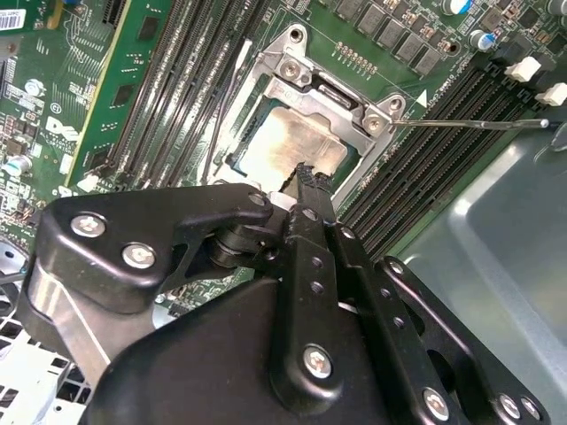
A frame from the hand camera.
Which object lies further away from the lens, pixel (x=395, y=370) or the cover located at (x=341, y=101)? The cover located at (x=341, y=101).
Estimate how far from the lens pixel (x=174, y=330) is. Roughly 6 cm.
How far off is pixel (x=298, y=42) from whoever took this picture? Roughly 15 cm.
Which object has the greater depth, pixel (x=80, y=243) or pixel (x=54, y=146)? Pixel (x=54, y=146).
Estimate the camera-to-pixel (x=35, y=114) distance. Roughly 17 cm.
